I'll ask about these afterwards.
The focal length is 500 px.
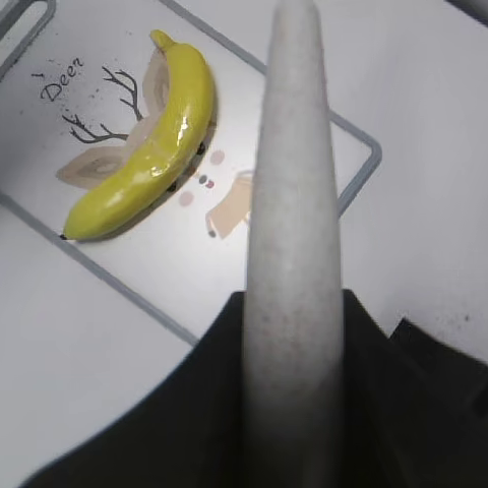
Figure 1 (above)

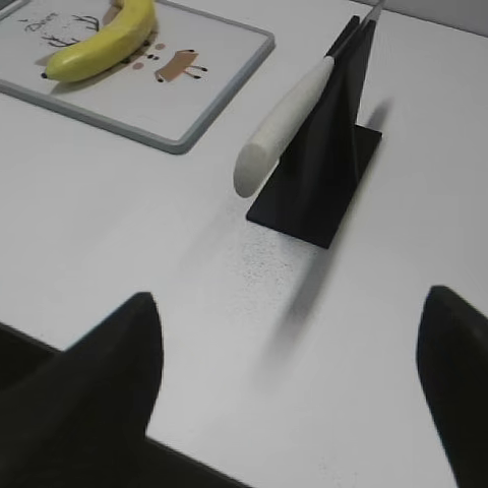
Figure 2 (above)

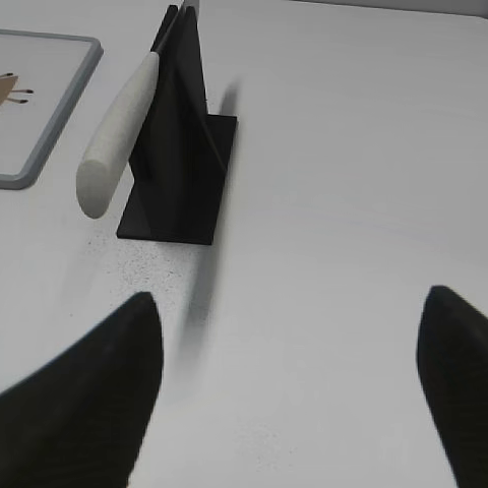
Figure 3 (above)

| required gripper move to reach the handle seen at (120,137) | 9.4cm to the left, 0.2cm up and 17.8cm forward |
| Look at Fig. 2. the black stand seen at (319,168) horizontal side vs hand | Right |
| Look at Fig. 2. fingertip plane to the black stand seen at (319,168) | 29.3cm |
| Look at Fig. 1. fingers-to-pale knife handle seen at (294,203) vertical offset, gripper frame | 4.0cm up |
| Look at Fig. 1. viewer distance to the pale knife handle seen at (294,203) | 9.0cm |
